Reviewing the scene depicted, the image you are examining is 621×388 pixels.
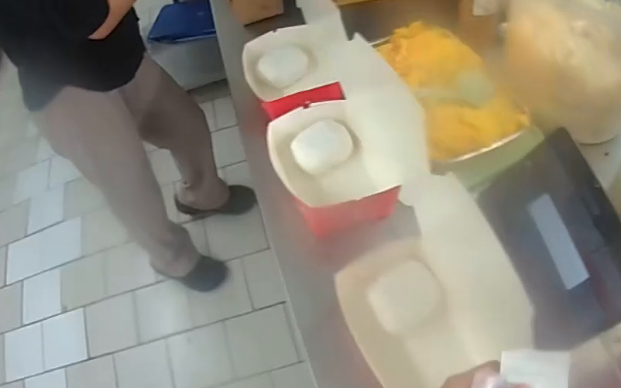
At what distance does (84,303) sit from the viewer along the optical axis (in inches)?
58.52

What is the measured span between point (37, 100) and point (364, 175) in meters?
0.631

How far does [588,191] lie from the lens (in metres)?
0.491

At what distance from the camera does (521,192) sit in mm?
569

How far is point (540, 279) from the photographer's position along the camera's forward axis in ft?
1.706

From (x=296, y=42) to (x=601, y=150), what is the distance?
1.758 ft

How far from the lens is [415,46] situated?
0.703 m

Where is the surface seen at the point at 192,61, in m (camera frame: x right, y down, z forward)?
(-0.542, -0.608, 2.073)

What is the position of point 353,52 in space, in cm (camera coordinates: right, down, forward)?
(5.4, -19.4, 63.2)

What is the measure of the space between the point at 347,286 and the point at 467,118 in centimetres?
28.8

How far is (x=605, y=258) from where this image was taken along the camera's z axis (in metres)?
0.456

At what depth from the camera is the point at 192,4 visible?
2101 millimetres

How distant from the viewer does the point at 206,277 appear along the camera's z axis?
4.824 ft

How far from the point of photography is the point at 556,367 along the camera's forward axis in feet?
1.035

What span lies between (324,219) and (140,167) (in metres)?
0.575

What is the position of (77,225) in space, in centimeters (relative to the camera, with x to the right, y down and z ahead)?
(-93.4, 9.3, 174.6)

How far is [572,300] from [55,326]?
1.531m
